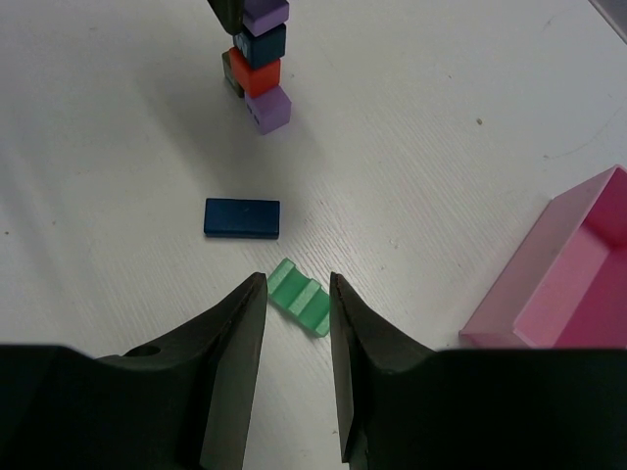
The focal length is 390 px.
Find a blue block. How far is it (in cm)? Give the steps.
Position in the image: (242, 217)
Endpoints: (204, 217), (278, 220)
Size in the image = sqrt((278 - 204)**2 + (220 - 217)**2) = 74 px
Physical size ~ 5.9 cm
Distance = focal length * physical size / size in the image = 390 * 5.9 / 74 = 31.1 cm
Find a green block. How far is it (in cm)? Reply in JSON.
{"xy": [301, 297], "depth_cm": 28.4}
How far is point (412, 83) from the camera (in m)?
0.38
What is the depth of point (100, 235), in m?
0.31
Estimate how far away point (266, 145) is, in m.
0.34
